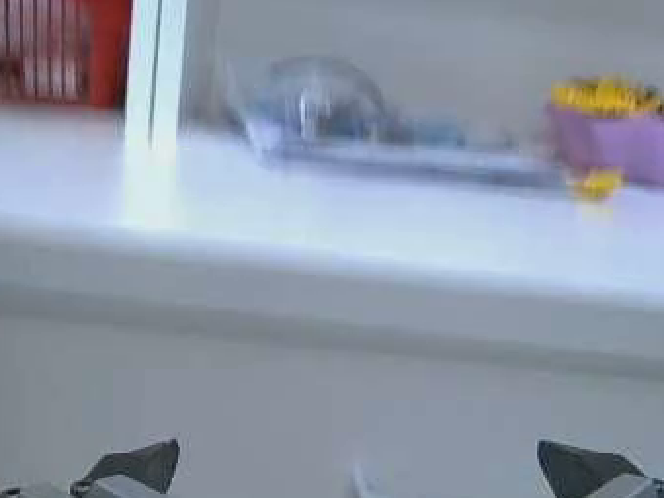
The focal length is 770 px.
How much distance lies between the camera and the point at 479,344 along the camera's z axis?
0.27 metres

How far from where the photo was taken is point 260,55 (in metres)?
0.77

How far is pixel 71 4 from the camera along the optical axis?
24.28 inches

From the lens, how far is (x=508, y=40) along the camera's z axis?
78.3cm

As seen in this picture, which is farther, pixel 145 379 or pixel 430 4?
pixel 430 4

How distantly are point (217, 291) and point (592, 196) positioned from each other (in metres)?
0.33

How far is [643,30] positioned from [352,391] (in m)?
0.64

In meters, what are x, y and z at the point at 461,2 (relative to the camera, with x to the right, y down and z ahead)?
(0.129, -0.245, 0.771)

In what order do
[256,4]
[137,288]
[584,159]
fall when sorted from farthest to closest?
[256,4], [584,159], [137,288]

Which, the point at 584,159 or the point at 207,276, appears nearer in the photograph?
the point at 207,276

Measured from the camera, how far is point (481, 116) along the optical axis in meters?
0.81

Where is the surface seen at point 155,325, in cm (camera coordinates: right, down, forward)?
(-6.9, 3.0, 29.5)

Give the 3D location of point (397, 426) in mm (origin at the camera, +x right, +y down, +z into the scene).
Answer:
(27, 74, 314)

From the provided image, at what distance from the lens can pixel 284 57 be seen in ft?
2.53

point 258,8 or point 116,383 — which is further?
point 258,8

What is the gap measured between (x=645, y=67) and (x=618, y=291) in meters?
0.58

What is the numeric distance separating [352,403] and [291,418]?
25 millimetres

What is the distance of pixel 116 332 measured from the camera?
295 mm

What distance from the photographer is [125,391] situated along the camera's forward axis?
0.980 feet

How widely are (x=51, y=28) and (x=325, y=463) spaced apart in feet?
1.52

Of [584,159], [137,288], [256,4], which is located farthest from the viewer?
[256,4]

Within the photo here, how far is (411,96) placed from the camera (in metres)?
0.79

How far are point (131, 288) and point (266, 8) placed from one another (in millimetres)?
534
